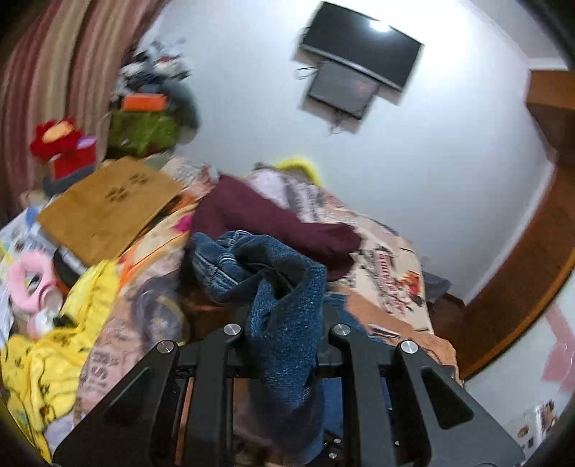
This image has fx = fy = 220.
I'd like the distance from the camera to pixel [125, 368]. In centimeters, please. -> The camera is 19.1 cm from pixel [125, 368].
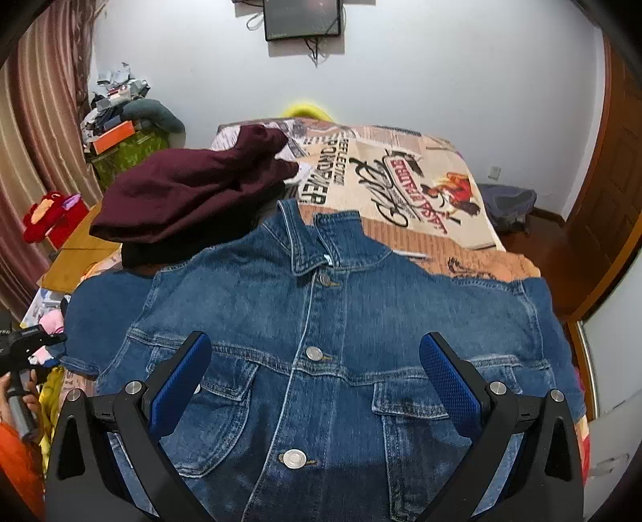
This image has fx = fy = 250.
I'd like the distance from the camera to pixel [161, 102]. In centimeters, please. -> The camera is 119.4 cm from pixel [161, 102].
